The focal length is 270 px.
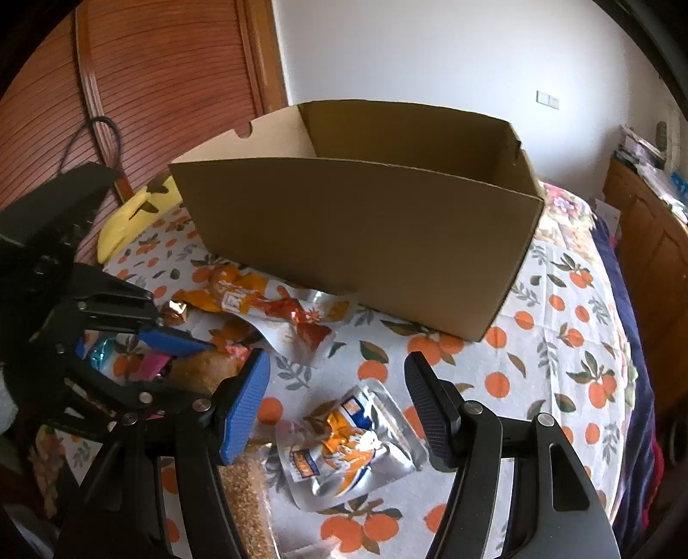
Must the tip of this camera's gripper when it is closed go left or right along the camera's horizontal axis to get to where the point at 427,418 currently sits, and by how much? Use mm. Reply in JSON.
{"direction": "right", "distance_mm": 30}

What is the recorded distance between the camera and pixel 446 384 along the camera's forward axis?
83mm

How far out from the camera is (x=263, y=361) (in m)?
0.108

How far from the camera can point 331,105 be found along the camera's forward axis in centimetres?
31.8

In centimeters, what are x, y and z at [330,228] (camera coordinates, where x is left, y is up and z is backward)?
(0.4, 3.6, -16.9)

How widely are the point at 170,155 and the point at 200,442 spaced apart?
945mm

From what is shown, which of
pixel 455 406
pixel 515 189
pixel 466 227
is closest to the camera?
pixel 455 406

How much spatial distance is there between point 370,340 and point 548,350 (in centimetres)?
15.4

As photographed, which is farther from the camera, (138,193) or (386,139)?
(138,193)

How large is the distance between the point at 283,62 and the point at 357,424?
2.361m

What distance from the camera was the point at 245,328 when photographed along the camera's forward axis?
0.214 m

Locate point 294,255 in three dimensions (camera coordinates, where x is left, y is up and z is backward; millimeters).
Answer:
(34, 23, -211)

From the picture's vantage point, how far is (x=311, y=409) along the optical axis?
0.162 meters

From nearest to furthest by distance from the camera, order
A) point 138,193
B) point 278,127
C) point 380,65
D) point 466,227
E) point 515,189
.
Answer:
point 466,227
point 515,189
point 278,127
point 138,193
point 380,65

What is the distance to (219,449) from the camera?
5.9 centimetres

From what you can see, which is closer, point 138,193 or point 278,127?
point 278,127

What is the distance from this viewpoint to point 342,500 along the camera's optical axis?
0.117 m

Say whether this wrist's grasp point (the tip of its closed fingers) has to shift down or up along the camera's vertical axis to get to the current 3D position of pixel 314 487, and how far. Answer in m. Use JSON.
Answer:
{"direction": "down", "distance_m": 0.083}

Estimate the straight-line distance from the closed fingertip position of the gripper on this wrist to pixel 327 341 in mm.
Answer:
45

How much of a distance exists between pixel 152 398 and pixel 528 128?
2.068 m

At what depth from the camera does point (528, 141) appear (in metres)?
1.250

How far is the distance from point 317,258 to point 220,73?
1037 millimetres

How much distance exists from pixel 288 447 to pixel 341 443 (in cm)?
3.3

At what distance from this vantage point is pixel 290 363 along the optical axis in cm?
18.7

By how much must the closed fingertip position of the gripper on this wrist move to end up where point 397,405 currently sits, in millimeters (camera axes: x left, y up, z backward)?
(-37, -41, -24)

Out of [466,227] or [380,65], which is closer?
[466,227]

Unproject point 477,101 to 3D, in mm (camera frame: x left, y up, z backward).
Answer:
(-923, 1207, -1247)
